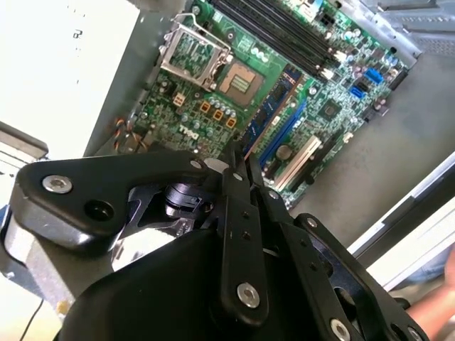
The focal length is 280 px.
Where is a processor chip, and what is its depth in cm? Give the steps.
Position in the image: (242, 82)
Endpoints: (231, 99), (250, 68)
Span in pixels = sqrt((250 - 231)^2 + (99 - 68)^2) = 36 px
True span: about 4.1 cm
Distance = focal length * true span / span in pixels = 280 * 4.1 / 36 = 31.9 cm
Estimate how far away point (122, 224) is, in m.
0.071
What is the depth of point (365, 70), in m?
0.316
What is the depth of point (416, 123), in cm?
28.1
